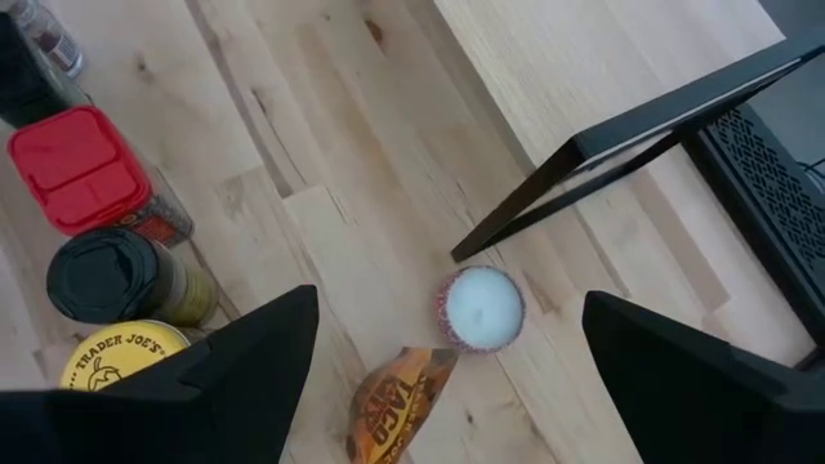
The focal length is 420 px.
(1) In a horizontally flipped, selfie-style version of this photo, is the black-topped jar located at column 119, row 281 on the right or left?
Solution: right
(2) In a sideways sweep starting at the far left edge of the camera view, does the gripper line up with the black-topped jar before or after its current spot?
Solution: before
